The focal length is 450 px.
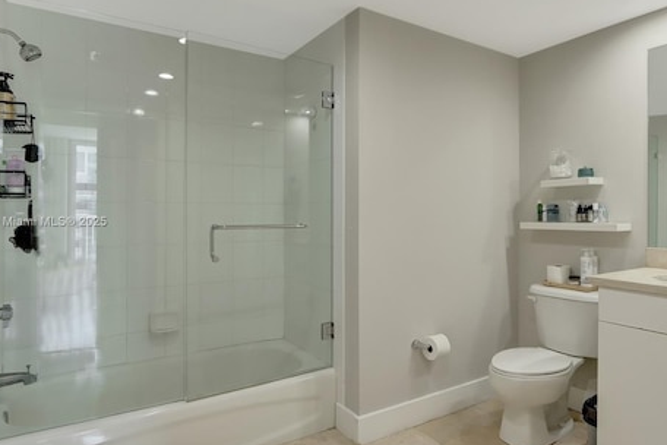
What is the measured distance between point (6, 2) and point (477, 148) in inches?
97.0

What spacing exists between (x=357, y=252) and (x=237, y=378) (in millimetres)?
928

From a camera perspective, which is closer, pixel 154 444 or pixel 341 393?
pixel 154 444

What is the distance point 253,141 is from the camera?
295 cm

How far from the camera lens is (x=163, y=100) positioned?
8.86 ft

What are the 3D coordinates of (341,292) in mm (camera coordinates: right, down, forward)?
(54, 387, 2493)

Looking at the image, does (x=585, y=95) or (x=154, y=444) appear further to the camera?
(x=585, y=95)

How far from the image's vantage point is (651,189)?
219cm

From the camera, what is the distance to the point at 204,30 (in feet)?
9.16

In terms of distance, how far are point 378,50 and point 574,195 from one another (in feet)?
4.78

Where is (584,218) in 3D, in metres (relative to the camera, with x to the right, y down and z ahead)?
(1.45, -0.02, 2.42)

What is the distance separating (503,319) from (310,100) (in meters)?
1.89

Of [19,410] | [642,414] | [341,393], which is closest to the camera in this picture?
[642,414]

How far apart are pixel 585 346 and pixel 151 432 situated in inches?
85.2

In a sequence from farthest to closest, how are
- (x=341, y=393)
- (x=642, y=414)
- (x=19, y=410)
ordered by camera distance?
(x=341, y=393)
(x=19, y=410)
(x=642, y=414)

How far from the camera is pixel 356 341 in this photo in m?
2.38

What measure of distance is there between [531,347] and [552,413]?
395 millimetres

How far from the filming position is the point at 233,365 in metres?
2.58

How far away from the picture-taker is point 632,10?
7.13 feet

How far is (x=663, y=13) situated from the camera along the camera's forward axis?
2138 millimetres

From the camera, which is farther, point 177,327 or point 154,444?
point 177,327

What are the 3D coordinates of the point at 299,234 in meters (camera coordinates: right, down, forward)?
(-0.20, 0.08, 2.85)

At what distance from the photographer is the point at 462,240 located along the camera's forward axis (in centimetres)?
270
